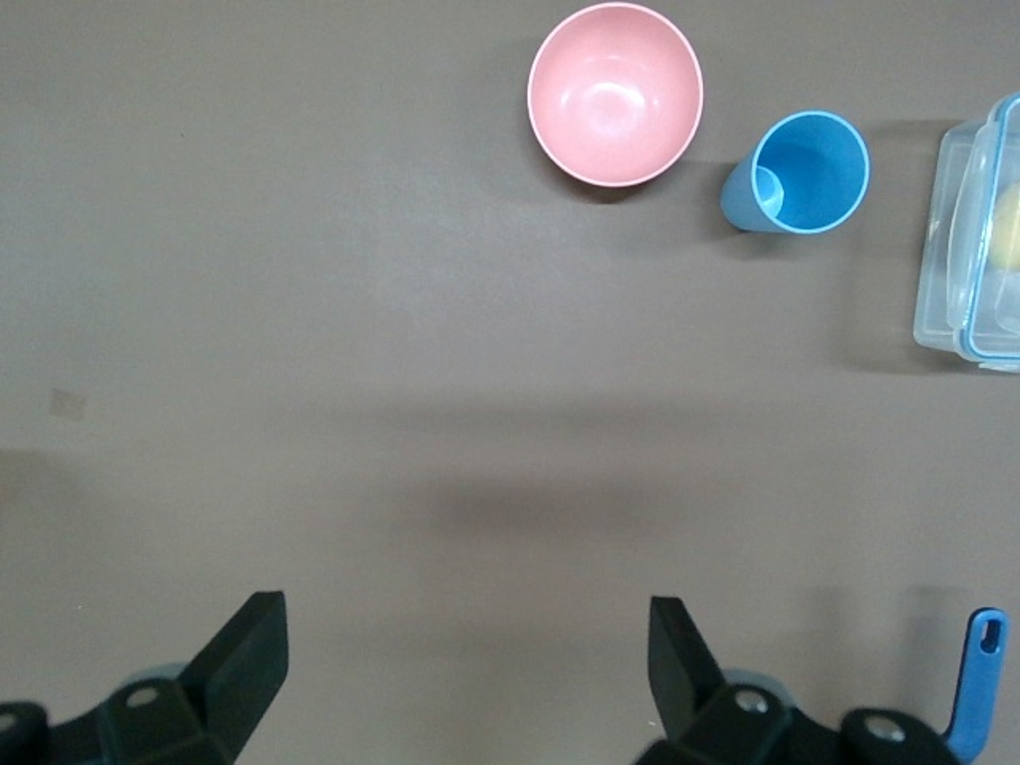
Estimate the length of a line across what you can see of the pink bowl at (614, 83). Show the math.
Physical size ≈ 13.3 cm
Edge pixels: (528, 94), (702, 94)
Apparent size = 702 - 528 = 174 px
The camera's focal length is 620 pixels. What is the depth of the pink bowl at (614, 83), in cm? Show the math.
Distance = focal length × physical size / apparent size = 620 × 13.3 / 174 = 47.4 cm
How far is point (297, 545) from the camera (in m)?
0.569
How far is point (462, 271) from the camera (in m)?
0.537
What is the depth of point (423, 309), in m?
0.541
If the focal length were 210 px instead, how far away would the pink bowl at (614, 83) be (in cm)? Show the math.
Distance = focal length × physical size / apparent size = 210 × 13.3 / 174 = 16.1 cm
